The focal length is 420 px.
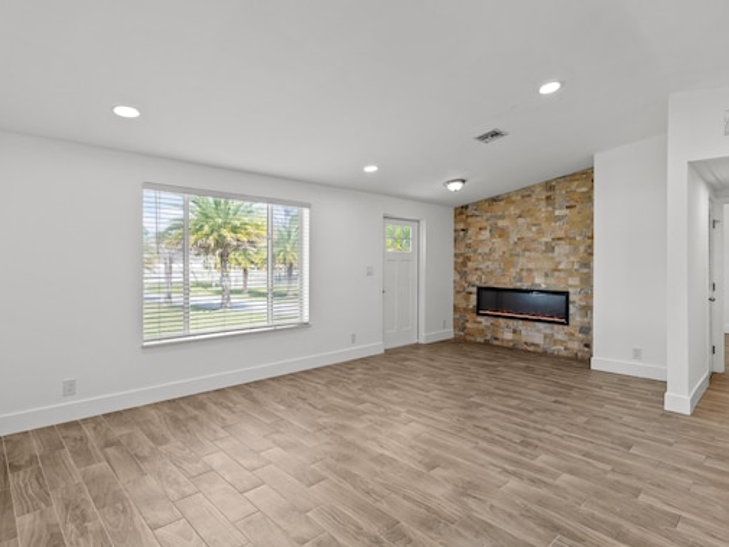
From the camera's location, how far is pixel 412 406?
12.9 feet

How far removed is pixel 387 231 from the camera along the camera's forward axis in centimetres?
653

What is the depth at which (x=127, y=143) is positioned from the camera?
3761 millimetres

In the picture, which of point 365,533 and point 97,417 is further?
point 97,417

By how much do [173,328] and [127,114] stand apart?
2.03 meters

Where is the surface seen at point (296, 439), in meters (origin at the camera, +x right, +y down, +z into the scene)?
(-0.50, 1.26, 3.22)

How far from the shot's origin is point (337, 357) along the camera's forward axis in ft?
18.6

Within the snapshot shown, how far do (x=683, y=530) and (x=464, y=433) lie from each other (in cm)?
149

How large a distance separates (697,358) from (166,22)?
16.8 feet

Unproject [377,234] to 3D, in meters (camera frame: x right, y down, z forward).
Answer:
(0.21, -0.58, 6.17)

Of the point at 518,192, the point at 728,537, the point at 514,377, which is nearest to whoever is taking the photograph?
the point at 728,537

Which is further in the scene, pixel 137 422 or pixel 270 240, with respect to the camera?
pixel 270 240

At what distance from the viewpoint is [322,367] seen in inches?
215

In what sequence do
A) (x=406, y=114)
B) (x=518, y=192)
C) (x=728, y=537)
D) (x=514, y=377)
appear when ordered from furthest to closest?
(x=518, y=192)
(x=514, y=377)
(x=406, y=114)
(x=728, y=537)

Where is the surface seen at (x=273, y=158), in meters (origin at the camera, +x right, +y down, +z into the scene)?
(-0.92, -1.19, 4.36)

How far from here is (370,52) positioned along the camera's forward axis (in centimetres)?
262

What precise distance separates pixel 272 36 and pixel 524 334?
18.0ft

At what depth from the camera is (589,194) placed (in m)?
5.54

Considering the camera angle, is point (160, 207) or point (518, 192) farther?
point (518, 192)

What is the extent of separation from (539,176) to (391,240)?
7.70 feet

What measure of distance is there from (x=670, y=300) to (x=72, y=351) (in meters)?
5.27

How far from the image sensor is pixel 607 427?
3299mm

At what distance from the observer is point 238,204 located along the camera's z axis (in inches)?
187
